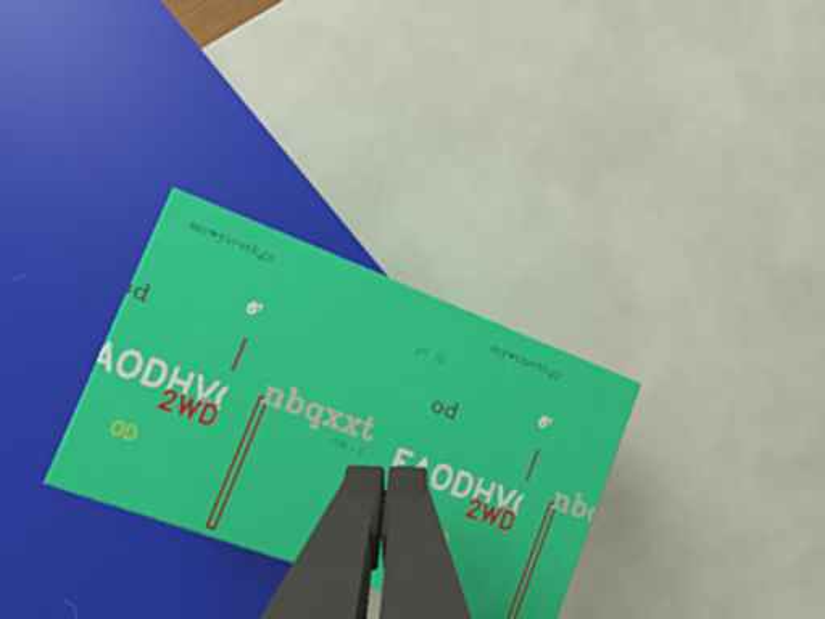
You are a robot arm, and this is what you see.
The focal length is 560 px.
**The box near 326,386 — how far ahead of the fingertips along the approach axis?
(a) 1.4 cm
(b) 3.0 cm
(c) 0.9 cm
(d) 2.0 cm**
b

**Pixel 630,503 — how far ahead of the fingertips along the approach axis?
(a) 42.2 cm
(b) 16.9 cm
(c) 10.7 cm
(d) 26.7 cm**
c

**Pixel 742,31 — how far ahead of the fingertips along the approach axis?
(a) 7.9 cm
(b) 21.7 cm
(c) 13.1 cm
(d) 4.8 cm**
b

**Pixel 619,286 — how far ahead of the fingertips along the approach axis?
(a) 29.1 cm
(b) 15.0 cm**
b

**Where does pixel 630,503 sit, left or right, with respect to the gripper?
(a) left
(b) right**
b

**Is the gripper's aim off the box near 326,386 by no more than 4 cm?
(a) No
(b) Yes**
b

